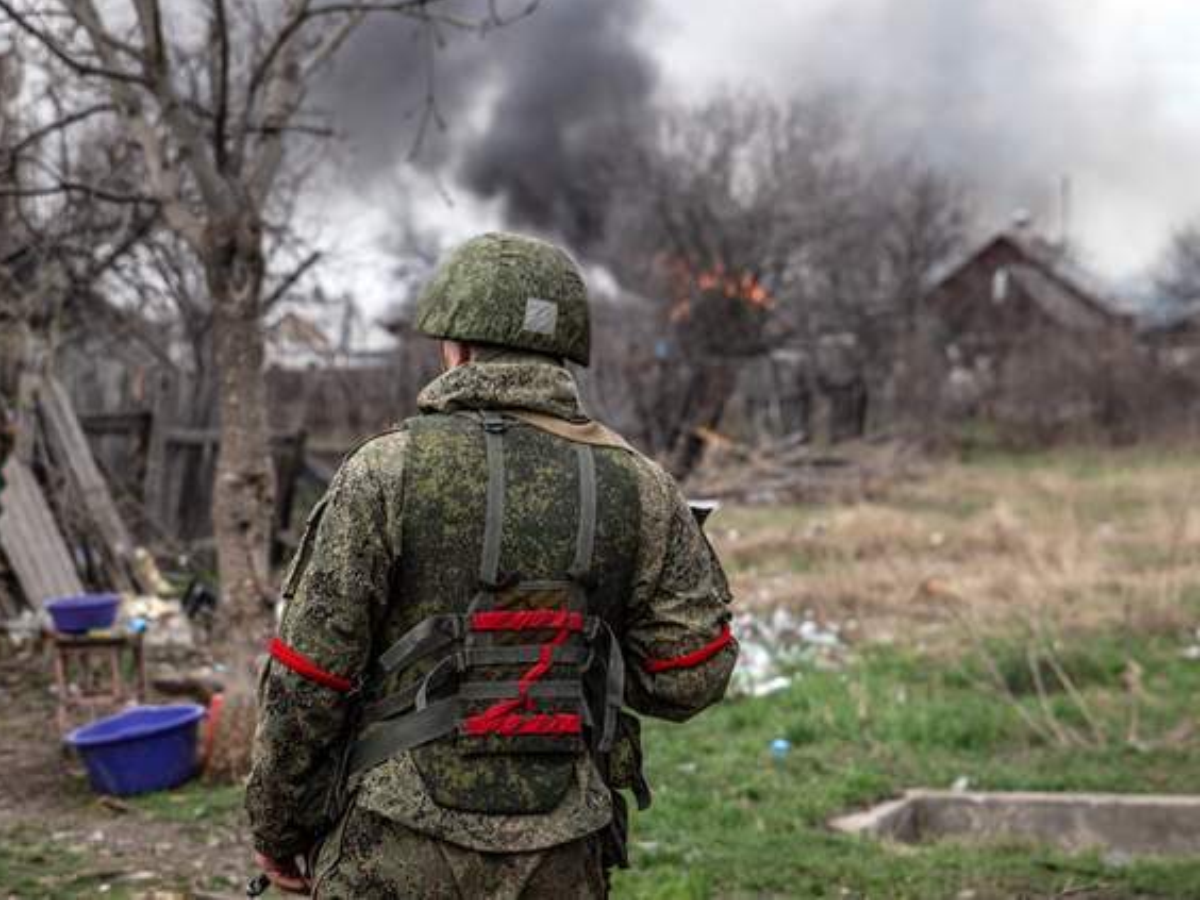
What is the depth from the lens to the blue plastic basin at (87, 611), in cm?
699.6
